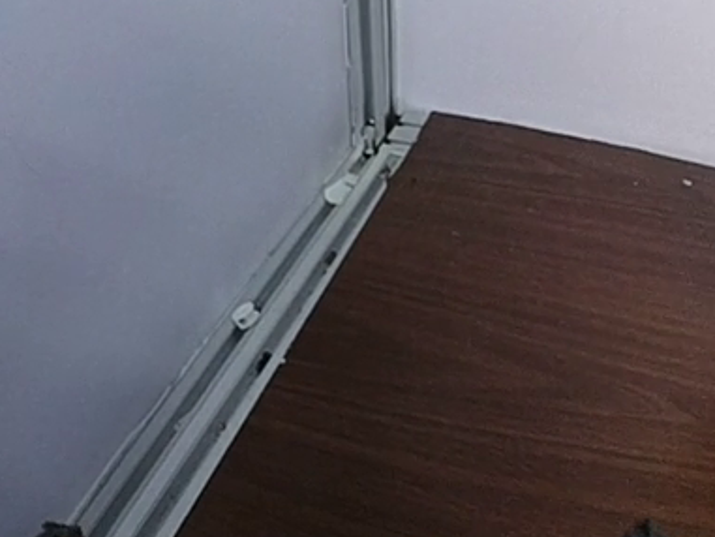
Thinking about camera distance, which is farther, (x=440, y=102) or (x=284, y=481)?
(x=440, y=102)

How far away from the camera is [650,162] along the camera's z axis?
16.70 inches

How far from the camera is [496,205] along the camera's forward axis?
0.389 metres

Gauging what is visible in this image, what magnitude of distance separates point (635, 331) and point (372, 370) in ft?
0.455

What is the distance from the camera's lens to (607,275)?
339 mm

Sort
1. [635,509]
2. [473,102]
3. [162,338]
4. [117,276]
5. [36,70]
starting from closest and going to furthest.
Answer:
[36,70], [635,509], [117,276], [162,338], [473,102]

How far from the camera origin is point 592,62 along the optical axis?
0.433m

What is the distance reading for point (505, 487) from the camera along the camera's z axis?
24.7cm

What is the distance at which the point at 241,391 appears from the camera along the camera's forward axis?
296 mm

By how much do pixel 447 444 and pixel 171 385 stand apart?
0.152m

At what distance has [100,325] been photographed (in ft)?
0.892

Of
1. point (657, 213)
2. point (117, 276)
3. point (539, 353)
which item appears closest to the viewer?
point (117, 276)

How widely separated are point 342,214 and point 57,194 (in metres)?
0.198

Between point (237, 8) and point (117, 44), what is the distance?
98mm

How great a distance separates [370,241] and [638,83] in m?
0.243

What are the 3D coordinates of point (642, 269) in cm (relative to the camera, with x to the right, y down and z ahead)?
(16.5, 0.1, 34.1)

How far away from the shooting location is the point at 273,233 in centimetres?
42.2

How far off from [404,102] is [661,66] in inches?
8.38

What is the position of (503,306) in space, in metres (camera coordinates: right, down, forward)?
(0.077, 0.020, 0.324)

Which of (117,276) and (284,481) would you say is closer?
(284,481)

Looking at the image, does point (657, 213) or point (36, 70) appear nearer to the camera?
point (36, 70)

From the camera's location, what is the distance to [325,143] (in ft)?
1.534

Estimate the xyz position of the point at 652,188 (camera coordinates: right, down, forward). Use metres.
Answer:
(0.202, -0.054, 0.400)
